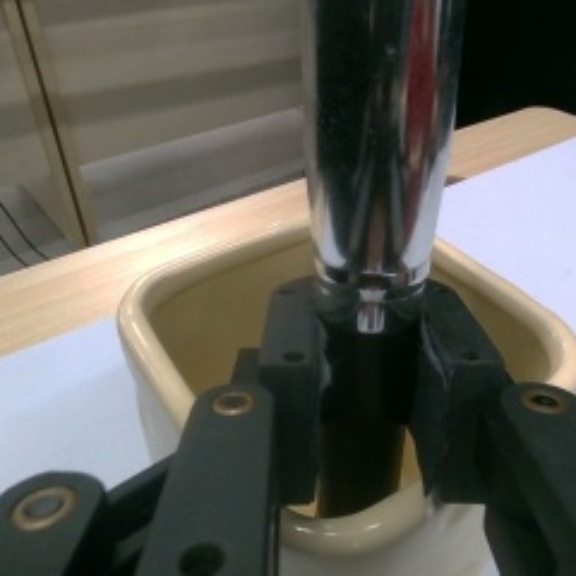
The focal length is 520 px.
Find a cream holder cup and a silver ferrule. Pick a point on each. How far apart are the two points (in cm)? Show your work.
Cream holder cup: at (195, 306), depth ≈ 13.2 cm
Silver ferrule: at (382, 44), depth ≈ 6.4 cm
Difference in the image plane ≈ 5.1 cm
Depth difference = 13.2 - 6.4 = 6.8 cm
Distance = sqrt(difference in the image plane^2 + depth difference^2) = sqrt(5.1^2 + 6.8^2) = 8.5 cm
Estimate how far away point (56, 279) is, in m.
0.32
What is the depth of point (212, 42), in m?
1.36
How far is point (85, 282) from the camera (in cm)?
32.3
